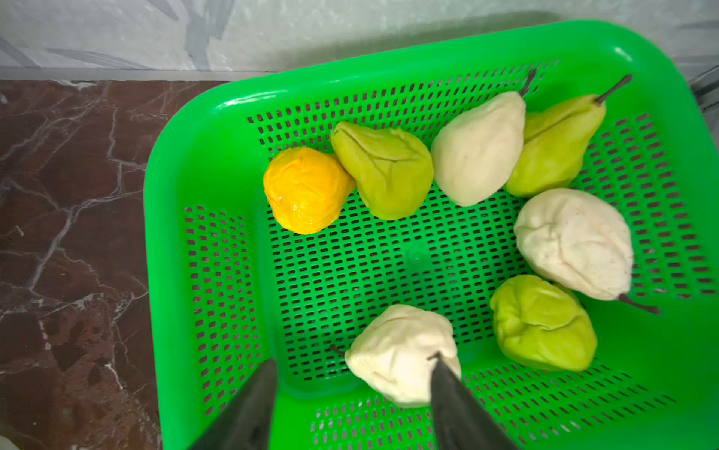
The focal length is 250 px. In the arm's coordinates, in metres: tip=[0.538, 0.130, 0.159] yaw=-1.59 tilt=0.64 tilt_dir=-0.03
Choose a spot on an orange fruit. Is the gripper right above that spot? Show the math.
Orange fruit: pixel (308, 183)
Going straight down, the gripper lands at: (350, 313)
Offset right in the picture ≈ -0.033 m
Offset up in the picture ≈ 0.096 m
Picture right, in the arm's axes = (cos(yaw), sin(yaw)) = (cos(-1.59), sin(-1.59)) = (-0.019, -1.000)
Picture up, in the arm's axes = (-sin(yaw), cos(yaw)) = (1.000, -0.019)
Move = offset right × picture right + offset up × picture up = -0.033 × (-0.019, -1.000) + 0.096 × (1.000, -0.019) = (0.097, 0.031) m
Target = tip + move = (0.538, 0.130) + (0.097, 0.031) = (0.635, 0.161) m
Length of the move = √(0.097² + 0.031²) = 0.102 m
Lined up (within 0.02 m)? 0.102 ≥ 0.02, so no
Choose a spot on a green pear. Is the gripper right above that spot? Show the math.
Green pear: pixel (560, 130)
Going straight down, the gripper lands at: (350, 313)
Offset right in the picture ≈ 0.162 m
Offset up in the picture ≈ 0.138 m
Picture right, in the arm's axes = (cos(yaw), sin(yaw)) = (cos(-1.59), sin(-1.59)) = (-0.019, -1.000)
Picture up, in the arm's axes = (-sin(yaw), cos(yaw)) = (1.000, -0.019)
Move = offset right × picture right + offset up × picture up = 0.162 × (-0.019, -1.000) + 0.138 × (1.000, -0.019) = (0.135, -0.165) m
Target = tip + move = (0.538, 0.130) + (0.135, -0.165) = (0.673, -0.035) m
Length of the move = √(0.135² + (-0.165)²) = 0.213 m
Lined up (within 0.02 m)? 0.213 ≥ 0.02, so no
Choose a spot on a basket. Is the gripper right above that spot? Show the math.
Basket: pixel (258, 291)
Going straight down, the gripper lands at: (350, 313)
Offset right in the picture ≈ -0.084 m
Offset up in the picture ≈ 0.019 m
Picture right, in the arm's axes = (cos(yaw), sin(yaw)) = (cos(-1.59), sin(-1.59)) = (-0.019, -1.000)
Picture up, in the arm's axes = (-sin(yaw), cos(yaw)) = (1.000, -0.019)
Move = offset right × picture right + offset up × picture up = -0.084 × (-0.019, -1.000) + 0.019 × (1.000, -0.019) = (0.021, 0.084) m
Target = tip + move = (0.538, 0.130) + (0.021, 0.084) = (0.559, 0.214) m
Length of the move = √(0.021² + 0.084²) = 0.087 m
Lined up (within 0.02 m)? 0.087 ≥ 0.02, so no
